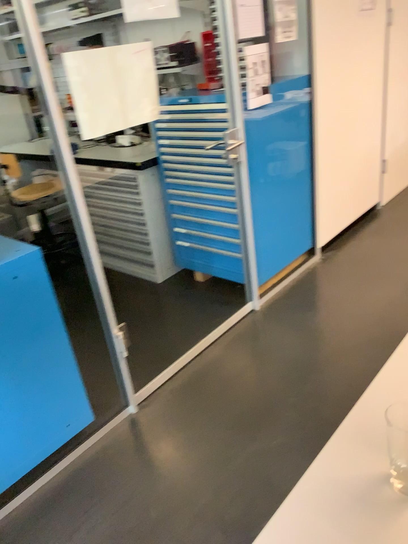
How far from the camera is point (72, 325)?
2.96 metres

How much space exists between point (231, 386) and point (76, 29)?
332cm

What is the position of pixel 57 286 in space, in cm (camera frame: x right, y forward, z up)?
(-111, 344, -16)

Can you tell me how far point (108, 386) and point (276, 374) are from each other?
0.85 metres

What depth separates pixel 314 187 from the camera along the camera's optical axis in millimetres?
3057

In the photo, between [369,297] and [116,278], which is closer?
[369,297]

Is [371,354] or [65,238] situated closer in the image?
[371,354]

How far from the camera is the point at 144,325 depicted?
111 inches

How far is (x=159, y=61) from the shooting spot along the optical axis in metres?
3.08

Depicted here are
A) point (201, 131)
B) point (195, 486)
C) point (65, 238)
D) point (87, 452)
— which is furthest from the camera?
point (65, 238)

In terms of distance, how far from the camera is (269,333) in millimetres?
2576

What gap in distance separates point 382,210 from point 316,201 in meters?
1.15

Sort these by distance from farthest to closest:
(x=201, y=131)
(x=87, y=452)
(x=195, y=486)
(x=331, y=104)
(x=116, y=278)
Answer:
(x=116, y=278) > (x=331, y=104) > (x=201, y=131) > (x=87, y=452) > (x=195, y=486)

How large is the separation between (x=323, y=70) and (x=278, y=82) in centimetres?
47

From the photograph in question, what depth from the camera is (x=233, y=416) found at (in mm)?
2027

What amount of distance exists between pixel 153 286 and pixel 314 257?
1.20 meters

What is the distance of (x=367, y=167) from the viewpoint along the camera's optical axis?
367cm

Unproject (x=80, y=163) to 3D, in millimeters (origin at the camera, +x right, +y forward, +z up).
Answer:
(-905, 3342, 759)

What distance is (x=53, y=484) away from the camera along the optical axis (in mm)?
1821

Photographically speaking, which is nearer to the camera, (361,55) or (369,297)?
(369,297)

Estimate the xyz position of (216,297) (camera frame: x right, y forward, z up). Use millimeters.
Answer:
(92, 3027, -211)

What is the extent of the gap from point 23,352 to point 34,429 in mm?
345

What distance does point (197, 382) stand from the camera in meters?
2.27
